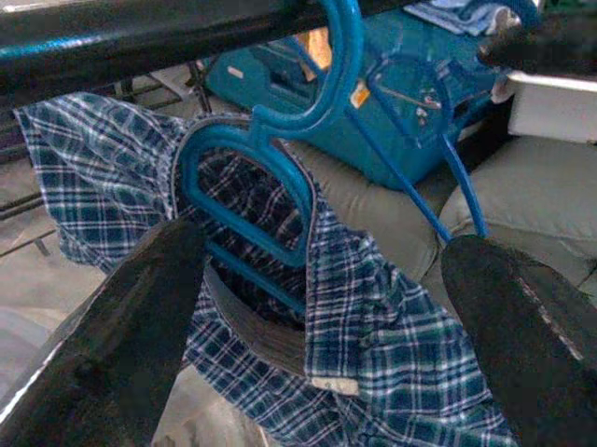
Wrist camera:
Comparing how far the surface at (109, 189) and the surface at (67, 21) are from the camera, the nearer is the surface at (67, 21).
The surface at (62, 47) lies at roughly 0.081 m from the camera.
Seen from the camera, the surface at (323, 330) lies further off than the surface at (512, 419) by about 0.115 m.
